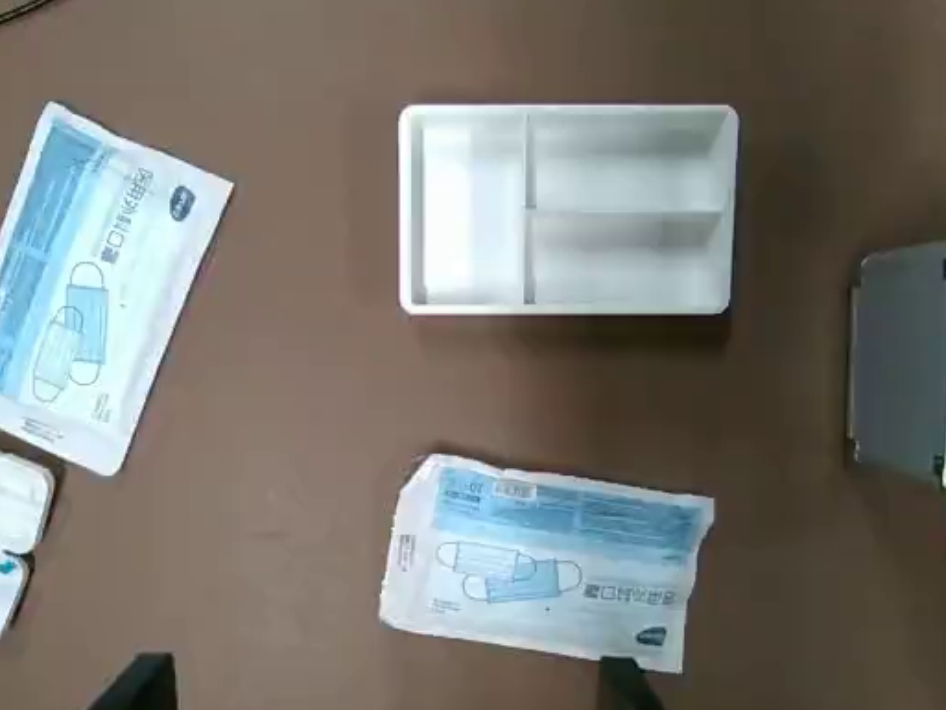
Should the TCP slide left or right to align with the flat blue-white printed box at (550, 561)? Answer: Right.
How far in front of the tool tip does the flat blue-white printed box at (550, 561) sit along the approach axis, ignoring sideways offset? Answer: 0.388 meters.
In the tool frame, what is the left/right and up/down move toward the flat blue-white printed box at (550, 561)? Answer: Right by 0.095 meters, down by 0.097 meters.
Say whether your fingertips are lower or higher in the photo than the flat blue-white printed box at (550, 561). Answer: Lower.
